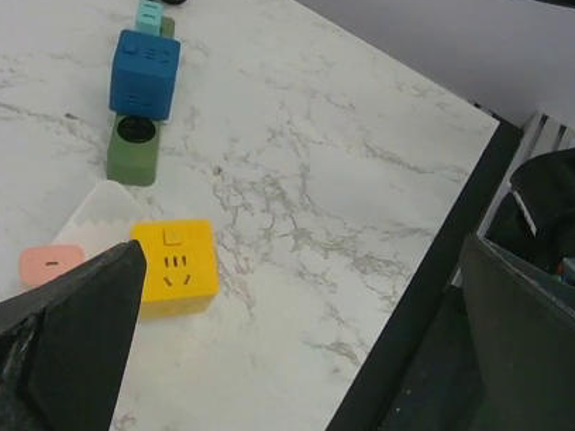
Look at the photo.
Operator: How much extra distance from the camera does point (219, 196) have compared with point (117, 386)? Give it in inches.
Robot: About 16.9 inches
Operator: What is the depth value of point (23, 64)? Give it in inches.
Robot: About 23.9 inches
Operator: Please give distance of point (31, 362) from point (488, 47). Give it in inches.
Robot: About 32.0 inches
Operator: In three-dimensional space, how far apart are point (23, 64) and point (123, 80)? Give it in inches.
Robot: About 6.6 inches
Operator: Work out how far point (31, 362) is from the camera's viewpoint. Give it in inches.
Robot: About 3.6 inches
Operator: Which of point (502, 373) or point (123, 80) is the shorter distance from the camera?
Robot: Point (502, 373)
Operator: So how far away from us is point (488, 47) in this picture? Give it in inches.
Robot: About 30.7 inches
